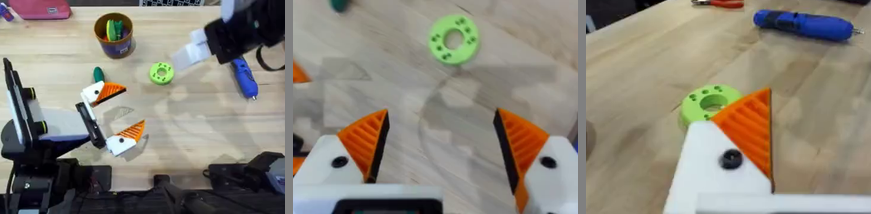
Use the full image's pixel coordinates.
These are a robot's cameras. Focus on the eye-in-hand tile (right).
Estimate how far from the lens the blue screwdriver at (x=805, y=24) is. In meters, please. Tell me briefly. The camera sees the blue screwdriver at (x=805, y=24) at a depth of 0.606 m.
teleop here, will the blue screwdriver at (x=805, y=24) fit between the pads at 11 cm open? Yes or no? Yes
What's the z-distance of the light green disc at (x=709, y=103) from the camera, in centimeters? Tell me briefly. The z-distance from the camera to the light green disc at (x=709, y=103) is 43.6 cm.
